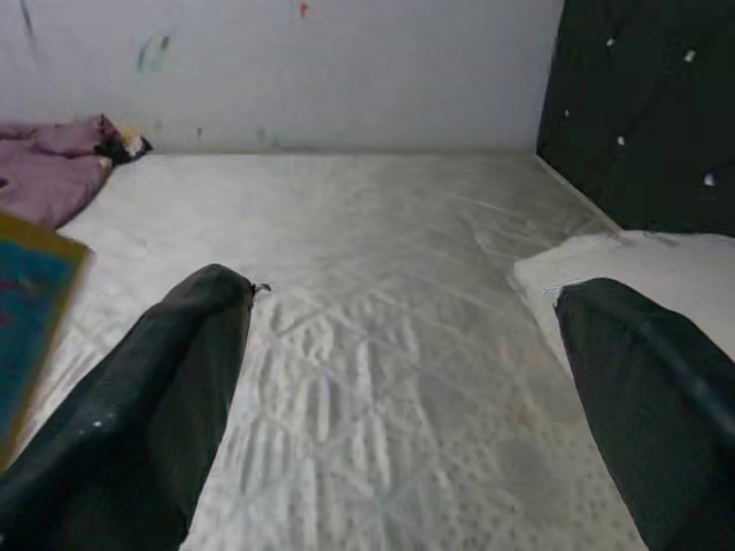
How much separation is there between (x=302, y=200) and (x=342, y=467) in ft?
2.437

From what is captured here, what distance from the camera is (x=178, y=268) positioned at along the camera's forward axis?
34.56 inches

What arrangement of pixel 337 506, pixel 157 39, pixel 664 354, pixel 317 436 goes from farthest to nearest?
pixel 157 39 > pixel 317 436 > pixel 337 506 > pixel 664 354

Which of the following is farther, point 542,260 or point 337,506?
point 542,260

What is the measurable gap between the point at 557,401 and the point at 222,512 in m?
0.429

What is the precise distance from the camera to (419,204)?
1127mm

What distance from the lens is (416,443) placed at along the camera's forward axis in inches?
21.98

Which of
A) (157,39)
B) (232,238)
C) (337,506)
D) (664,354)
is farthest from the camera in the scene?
(157,39)

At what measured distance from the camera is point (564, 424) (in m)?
0.586

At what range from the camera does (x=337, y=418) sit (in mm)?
588

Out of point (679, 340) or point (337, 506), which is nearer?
point (679, 340)

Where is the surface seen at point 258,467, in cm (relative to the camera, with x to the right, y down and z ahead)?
(-12.2, 22.1, 52.7)

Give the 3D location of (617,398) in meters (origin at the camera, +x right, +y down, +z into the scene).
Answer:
(0.043, 0.022, 0.082)

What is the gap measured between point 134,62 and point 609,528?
4.888 feet

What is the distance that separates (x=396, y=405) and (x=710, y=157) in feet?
2.209

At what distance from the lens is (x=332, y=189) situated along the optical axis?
1.203 m

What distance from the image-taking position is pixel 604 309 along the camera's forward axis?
8.5cm

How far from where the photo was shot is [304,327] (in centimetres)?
73.6

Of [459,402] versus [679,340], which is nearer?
[679,340]

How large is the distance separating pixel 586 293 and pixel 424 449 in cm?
50.2

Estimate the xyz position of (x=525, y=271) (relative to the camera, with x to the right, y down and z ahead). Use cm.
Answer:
(26.6, 0.0, 79.3)

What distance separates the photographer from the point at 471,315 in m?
0.769

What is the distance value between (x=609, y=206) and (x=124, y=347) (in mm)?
1169
